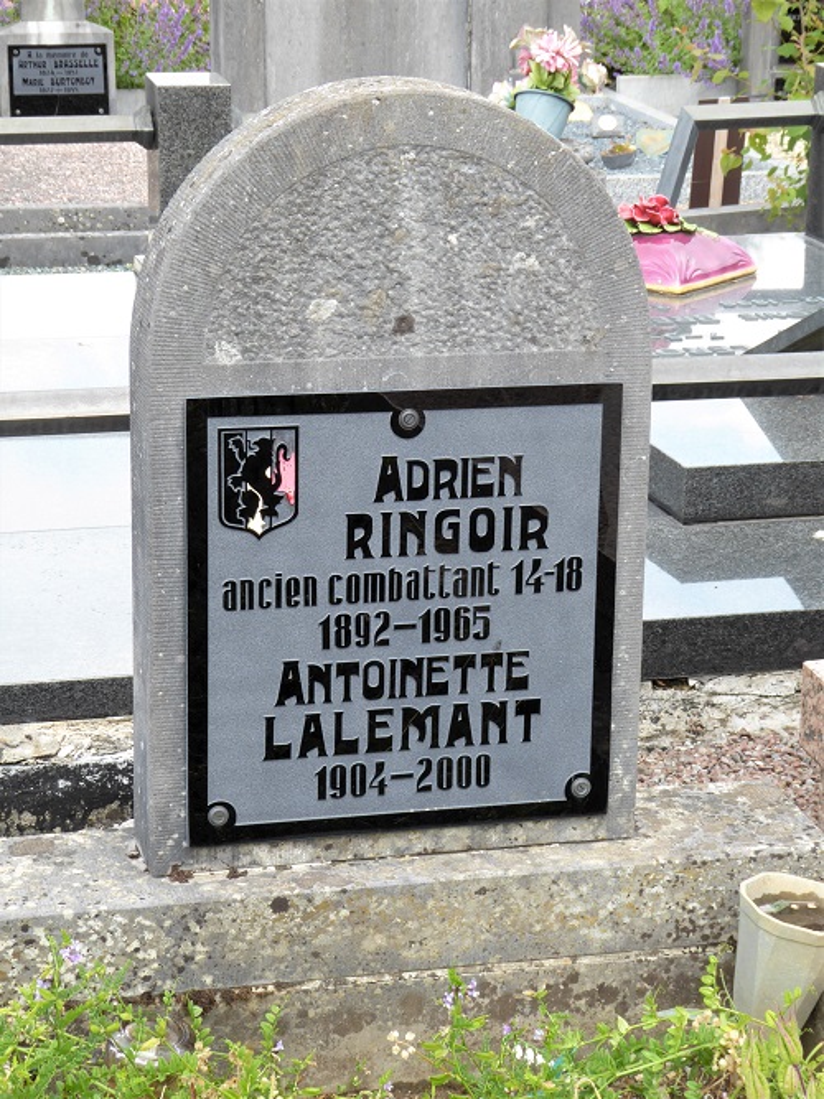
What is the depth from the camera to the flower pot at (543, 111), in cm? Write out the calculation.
Edges: (515, 93), (567, 123)
True size parallel to the image plane ≈ 31.5 cm
Size in the image = √((567 − 515)² + (123 − 93)²) = 60 px
Focal length ≈ 1840 px
Depth = focal length × true size ÷ size in the image = 1840 × 31.5 ÷ 60 = 966.0 cm
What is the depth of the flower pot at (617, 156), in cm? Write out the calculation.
Edges: (601, 157), (636, 157)
True size parallel to the image plane ≈ 22.7 cm
Size in the image = 636 − 601 = 35 px
Depth = focal length × true size ÷ size in the image = 1840 × 22.7 ÷ 35 = 1193.4 cm
